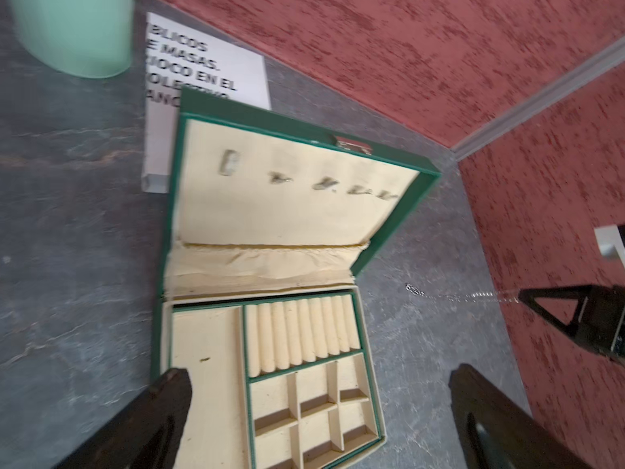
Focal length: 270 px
Input: Hey, is the pale green pencil cup within 600 mm of your fingertips right now? Format: JSON
Output: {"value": true}
Input: Would moving the gripper 110 mm in its pointing direction leave it still before the dark green jewelry box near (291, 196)? Format: JSON
Output: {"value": true}
Input: Determine whether the gripper is lined up with the dark green jewelry box to a tolerance of 46 mm. Format: JSON
Output: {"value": true}
